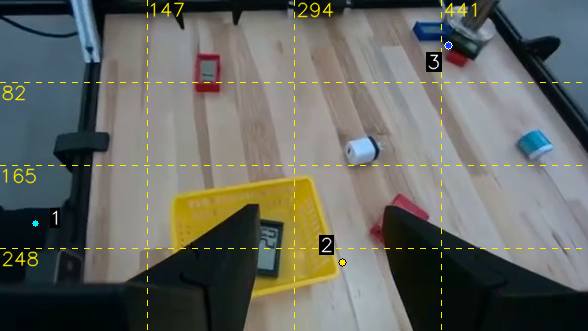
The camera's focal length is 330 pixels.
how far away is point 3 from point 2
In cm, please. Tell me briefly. Straight-line distance, point 2 to point 3: 46.6 cm.
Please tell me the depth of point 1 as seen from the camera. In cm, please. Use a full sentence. The depth of point 1 is 57.3 cm.
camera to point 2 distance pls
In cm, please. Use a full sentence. The estimated depth of point 2 from the camera is 38.0 cm.
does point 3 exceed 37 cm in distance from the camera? Yes
